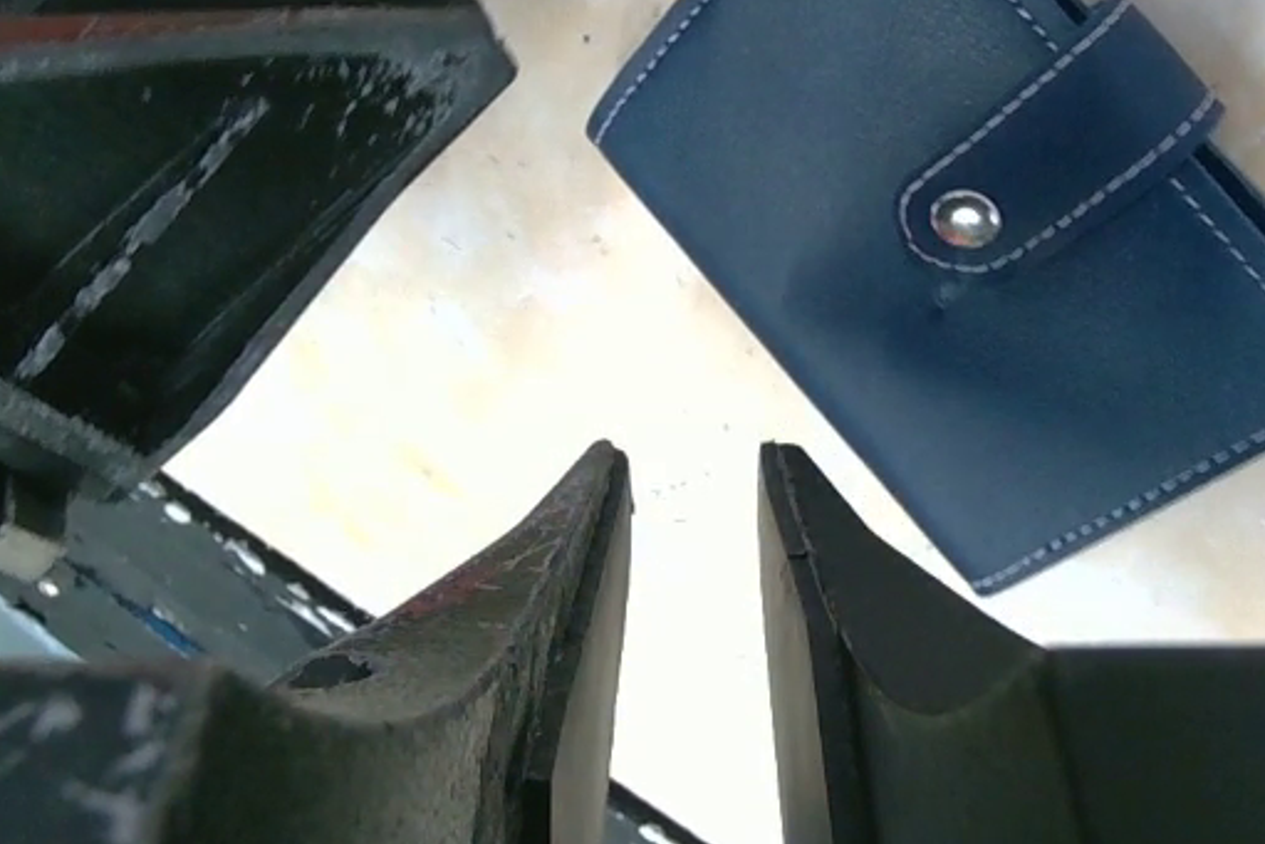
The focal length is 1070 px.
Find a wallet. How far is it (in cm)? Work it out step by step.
Pixel: (904, 137)
Opposite edges: (787, 368), (1167, 43)
Apparent span = √((1167 - 787)² + (368 - 43)²) = 500 px
Physical span ≈ 7.7 cm
Depth = focal length · physical span / apparent span = 1070 · 7.7 / 500 = 16.5 cm
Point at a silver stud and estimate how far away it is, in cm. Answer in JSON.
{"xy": [961, 211], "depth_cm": 14.9}
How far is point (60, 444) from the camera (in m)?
0.14
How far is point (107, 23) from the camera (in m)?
0.13
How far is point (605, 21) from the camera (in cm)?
19.2
